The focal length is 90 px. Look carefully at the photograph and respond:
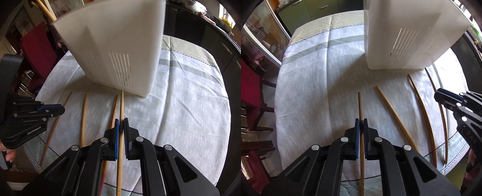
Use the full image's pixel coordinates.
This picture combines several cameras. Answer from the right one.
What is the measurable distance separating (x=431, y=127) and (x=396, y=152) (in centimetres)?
12.8

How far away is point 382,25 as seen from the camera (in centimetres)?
6.8

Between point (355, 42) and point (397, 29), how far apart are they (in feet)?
0.437

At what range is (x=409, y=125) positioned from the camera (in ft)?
0.466

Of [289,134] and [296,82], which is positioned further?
[296,82]

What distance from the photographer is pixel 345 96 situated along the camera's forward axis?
0.154 metres

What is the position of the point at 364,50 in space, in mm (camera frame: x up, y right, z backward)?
(100, 7, -175)

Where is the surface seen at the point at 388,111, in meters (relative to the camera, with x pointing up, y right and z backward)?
(-0.021, 0.045, -0.148)

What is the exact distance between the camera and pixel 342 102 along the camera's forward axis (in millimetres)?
152

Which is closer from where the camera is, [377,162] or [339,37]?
[377,162]

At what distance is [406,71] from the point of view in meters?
0.164

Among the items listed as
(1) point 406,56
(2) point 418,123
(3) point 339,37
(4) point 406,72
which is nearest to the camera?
(1) point 406,56

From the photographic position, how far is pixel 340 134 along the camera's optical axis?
14.1 cm

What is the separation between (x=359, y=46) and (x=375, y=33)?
0.110m

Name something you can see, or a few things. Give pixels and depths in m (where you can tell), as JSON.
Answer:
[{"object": "white patterned cloth", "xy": [308, 90], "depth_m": 0.158}, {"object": "glass-fronted cabinet", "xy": [260, 34]}, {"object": "white slotted utensil holder", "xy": [403, 34], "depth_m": 0.077}, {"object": "pale chopstick", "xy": [393, 111], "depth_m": 0.146}]

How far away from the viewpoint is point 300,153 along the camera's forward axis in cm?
13.0

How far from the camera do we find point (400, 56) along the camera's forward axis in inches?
4.75

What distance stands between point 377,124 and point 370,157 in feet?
0.253
